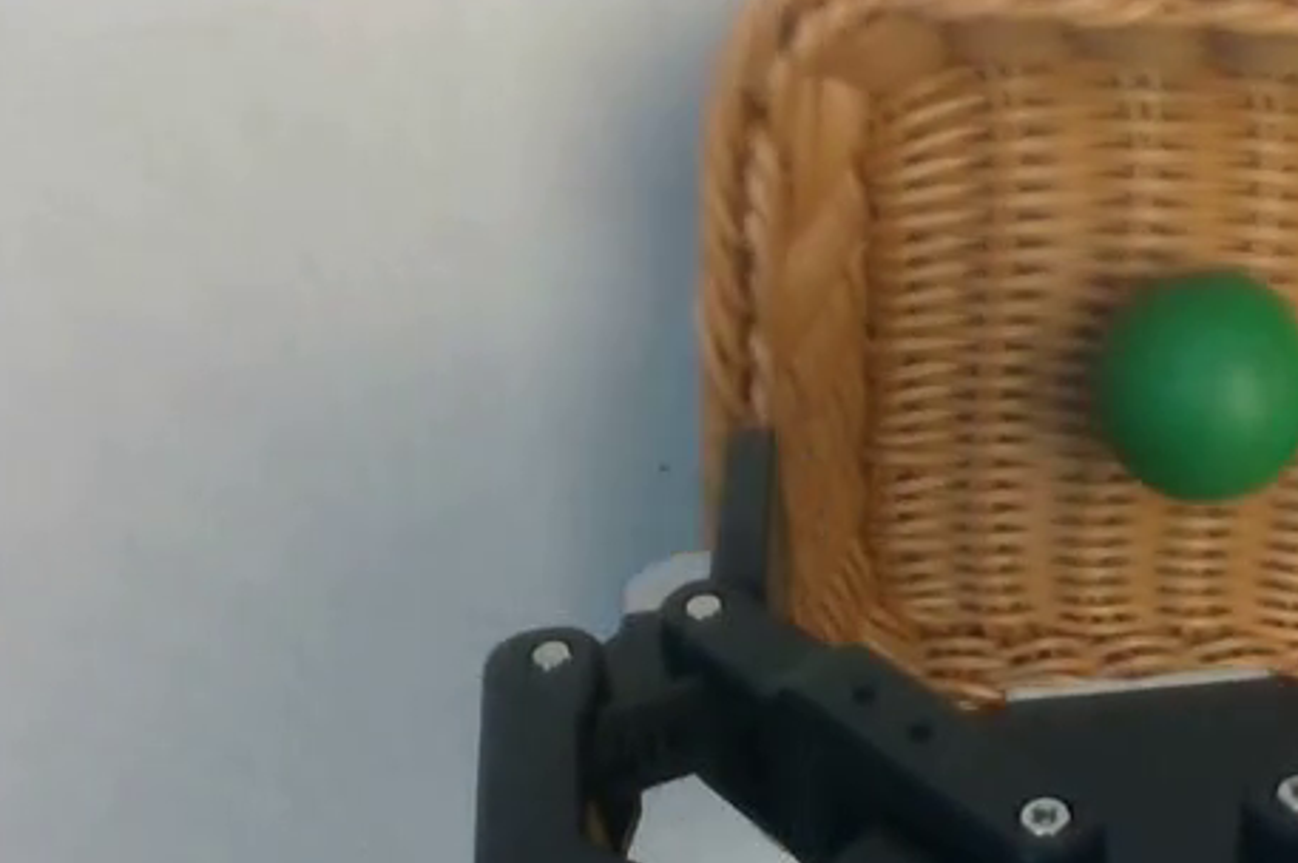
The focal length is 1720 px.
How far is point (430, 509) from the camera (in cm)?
39.0
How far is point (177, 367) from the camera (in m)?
0.369
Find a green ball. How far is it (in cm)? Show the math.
Position in the image: (1205, 370)
Endpoints: (1205, 273), (1205, 498)
Span in the image = 498 - 273 = 225 px
Actual span ≈ 4.3 cm
Depth = focal length · actual span / span in the image = 1720 · 4.3 / 225 = 32.9 cm
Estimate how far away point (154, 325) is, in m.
0.363
